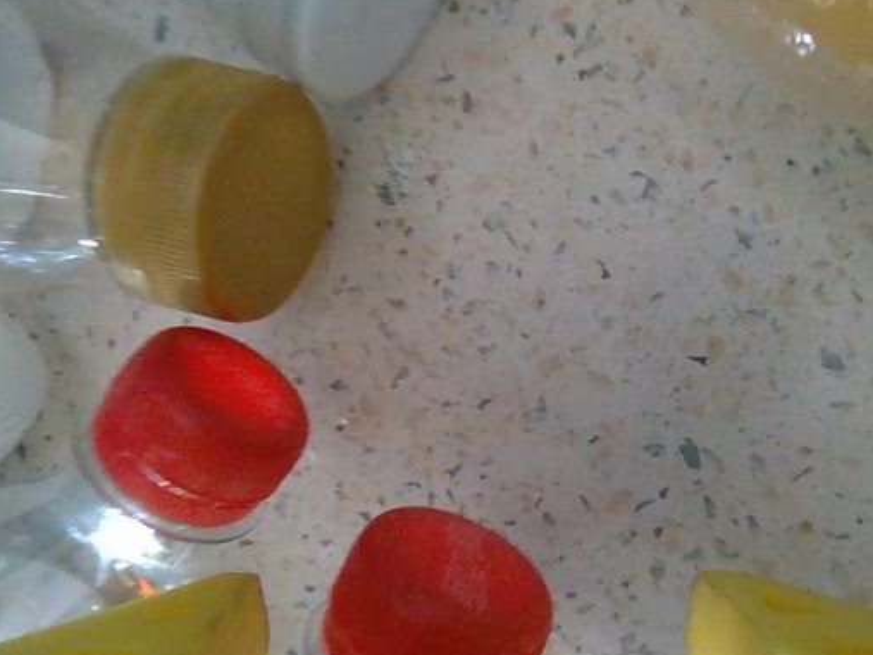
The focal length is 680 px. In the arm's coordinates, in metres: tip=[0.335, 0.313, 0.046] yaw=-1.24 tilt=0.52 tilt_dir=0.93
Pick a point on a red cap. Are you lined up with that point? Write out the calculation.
Red cap: pixel (438, 616)
Where the gripper would land: (475, 607)
Error right in the image: about -0.001 m
Error up in the image: about 0.003 m
Image right, in the arm's axes = (cos(yaw), sin(yaw)) = (cos(-1.24), sin(-1.24)) = (0.325, -0.946)
Image up, in the arm's axes = (-sin(yaw), cos(yaw)) = (0.946, 0.325)
Move = error right * image right + error up * image up = -0.001 * (0.325, -0.946) + 0.003 * (0.946, 0.325) = (0.003, 0.002) m
New position = tip + move = (0.335, 0.313) + (0.003, 0.002) = (0.338, 0.315) m
Length of the move = sqrt(0.003^2 + 0.002^2) = 0.004 m
Lined up (within 0.02 m)? 0.004 < 0.02, so yes
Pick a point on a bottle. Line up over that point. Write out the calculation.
Bottle: pixel (6, 92)
Where the gripper would land: (475, 607)
Error right in the image: about -0.080 m
Error up in the image: about 0.079 m
Image right, in the arm's axes = (cos(yaw), sin(yaw)) = (cos(-1.24), sin(-1.24)) = (0.325, -0.946)
Image up, in the arm's axes = (-sin(yaw), cos(yaw)) = (0.946, 0.325)
Move = error right * image right + error up * image up = -0.080 * (0.325, -0.946) + 0.079 * (0.946, 0.325) = (0.049, 0.101) m
New position = tip + move = (0.335, 0.313) + (0.049, 0.101) = (0.384, 0.414) m
Length of the move = sqrt(0.049^2 + 0.101^2) = 0.112 m
Already lined up (within 0.02 m)? 0.112 >= 0.02, so no
